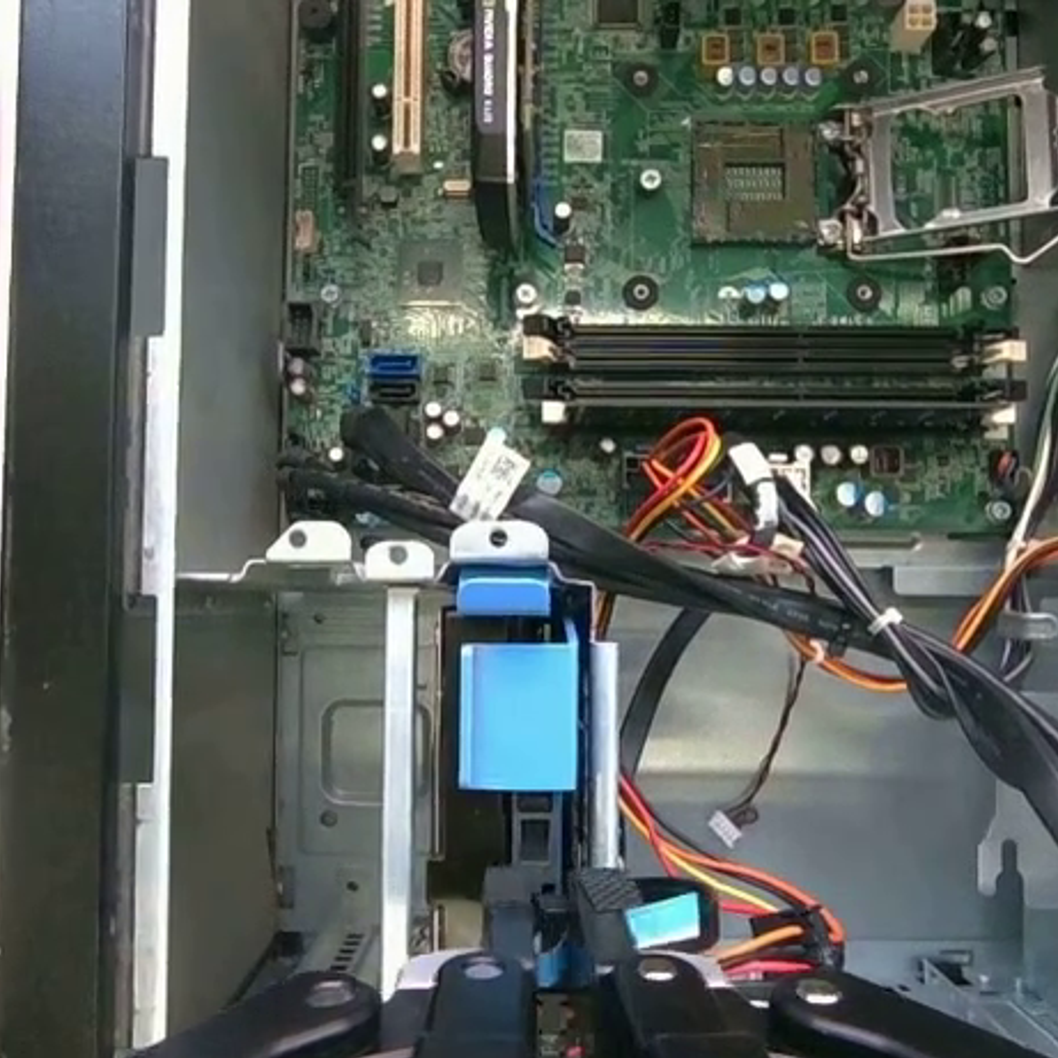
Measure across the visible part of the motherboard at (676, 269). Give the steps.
Physical size ≈ 24.3 cm
Edge pixels: (290, 269), (1010, 269)
Apparent size = 1010 - 290 = 720 px
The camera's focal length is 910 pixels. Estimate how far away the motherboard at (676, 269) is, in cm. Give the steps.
Depth = focal length · physical size / apparent size = 910 · 24.3 / 720 = 30.7 cm
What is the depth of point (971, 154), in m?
0.306
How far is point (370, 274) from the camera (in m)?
0.310
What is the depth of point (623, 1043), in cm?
10.4
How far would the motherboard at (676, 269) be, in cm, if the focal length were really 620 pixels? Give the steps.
Depth = focal length · physical size / apparent size = 620 · 24.3 / 720 = 20.9 cm
